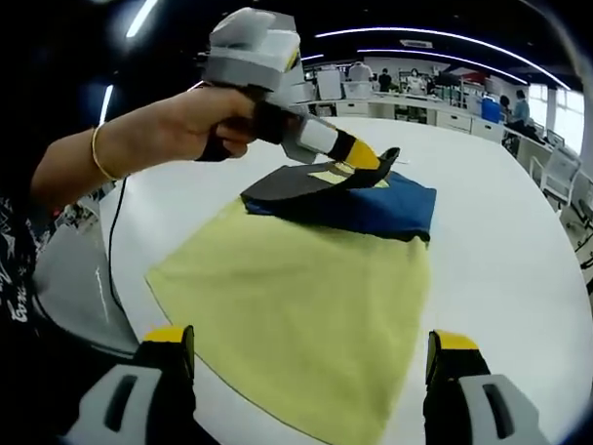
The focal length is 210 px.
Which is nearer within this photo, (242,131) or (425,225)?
(242,131)

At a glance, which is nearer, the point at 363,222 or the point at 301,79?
the point at 363,222

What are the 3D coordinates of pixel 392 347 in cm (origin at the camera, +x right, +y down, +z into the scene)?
(8.1, 10.5, 13.7)

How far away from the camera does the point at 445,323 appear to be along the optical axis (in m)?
0.138

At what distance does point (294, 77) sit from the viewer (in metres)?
2.713

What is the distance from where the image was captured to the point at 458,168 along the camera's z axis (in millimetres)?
379

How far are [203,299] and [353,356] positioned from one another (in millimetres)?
178

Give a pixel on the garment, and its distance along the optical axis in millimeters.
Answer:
(306,278), 217 millimeters

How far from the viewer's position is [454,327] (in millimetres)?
131

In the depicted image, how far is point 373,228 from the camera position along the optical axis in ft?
0.835

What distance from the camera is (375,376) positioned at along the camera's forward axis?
0.121 metres

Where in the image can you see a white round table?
(512,229)

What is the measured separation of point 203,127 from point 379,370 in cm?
23.3

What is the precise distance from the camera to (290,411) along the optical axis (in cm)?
10.9

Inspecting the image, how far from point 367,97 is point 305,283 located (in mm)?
2465

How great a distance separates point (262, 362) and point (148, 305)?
19.1 cm

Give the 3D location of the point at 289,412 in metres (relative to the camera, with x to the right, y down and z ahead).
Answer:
(-0.008, 0.146, 0.109)

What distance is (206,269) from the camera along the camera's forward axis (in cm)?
25.5

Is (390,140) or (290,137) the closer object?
(290,137)
